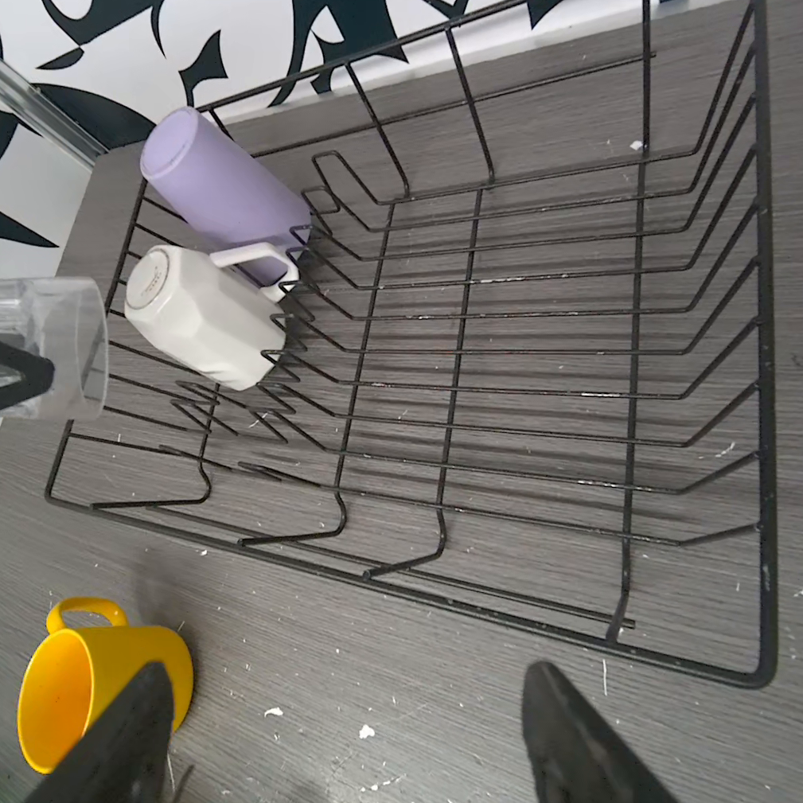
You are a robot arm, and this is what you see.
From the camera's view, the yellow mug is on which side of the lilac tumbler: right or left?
left

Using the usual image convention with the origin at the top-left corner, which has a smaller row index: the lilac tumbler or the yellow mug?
the lilac tumbler

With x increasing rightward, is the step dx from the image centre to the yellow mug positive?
no

